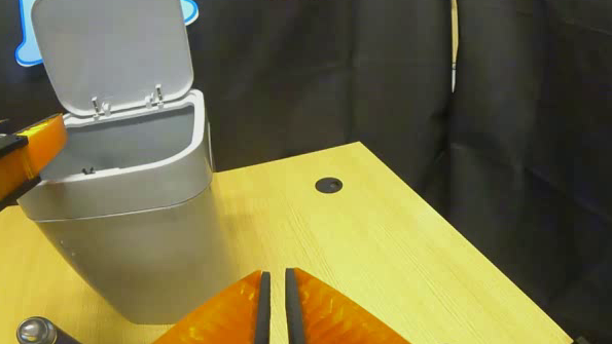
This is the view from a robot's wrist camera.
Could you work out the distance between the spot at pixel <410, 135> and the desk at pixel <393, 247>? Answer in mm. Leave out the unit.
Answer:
386
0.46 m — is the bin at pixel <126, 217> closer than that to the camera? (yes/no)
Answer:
yes
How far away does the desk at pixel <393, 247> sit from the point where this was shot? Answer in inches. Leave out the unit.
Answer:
19.1
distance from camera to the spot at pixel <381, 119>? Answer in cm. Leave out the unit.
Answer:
75.5
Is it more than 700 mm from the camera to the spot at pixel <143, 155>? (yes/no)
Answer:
no
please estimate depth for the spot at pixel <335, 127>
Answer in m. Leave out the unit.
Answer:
0.749
